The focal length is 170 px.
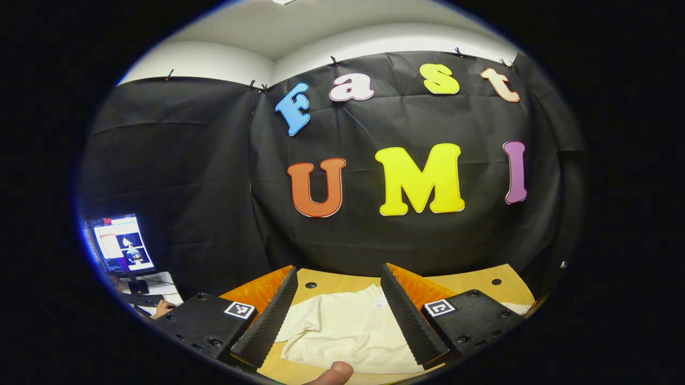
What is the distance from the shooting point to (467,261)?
55.2 cm

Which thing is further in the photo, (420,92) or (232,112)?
(232,112)

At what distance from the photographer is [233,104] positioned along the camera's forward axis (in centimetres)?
76.2

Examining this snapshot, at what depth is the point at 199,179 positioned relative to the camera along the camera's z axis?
2.194 feet

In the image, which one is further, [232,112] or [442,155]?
[232,112]

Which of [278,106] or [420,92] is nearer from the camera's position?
[420,92]

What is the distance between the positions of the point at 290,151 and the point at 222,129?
460mm

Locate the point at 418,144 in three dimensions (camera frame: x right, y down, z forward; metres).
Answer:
(0.298, -0.223, 0.581)

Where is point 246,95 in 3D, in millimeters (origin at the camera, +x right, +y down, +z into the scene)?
(-622, -752, 823)

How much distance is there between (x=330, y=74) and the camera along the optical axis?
71.6 cm

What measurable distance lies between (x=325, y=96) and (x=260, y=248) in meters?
1.043

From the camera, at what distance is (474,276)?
511mm

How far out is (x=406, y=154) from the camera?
60.0 centimetres

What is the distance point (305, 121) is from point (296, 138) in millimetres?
113

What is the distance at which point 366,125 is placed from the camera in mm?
663

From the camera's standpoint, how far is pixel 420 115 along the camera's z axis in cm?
57.1

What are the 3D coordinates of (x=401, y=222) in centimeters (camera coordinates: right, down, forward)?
(23.7, 11.6, 63.1)

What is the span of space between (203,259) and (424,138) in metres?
1.260

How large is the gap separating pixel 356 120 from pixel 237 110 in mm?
756

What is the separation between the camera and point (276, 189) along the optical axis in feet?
2.836

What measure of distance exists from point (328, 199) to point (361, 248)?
0.935 feet
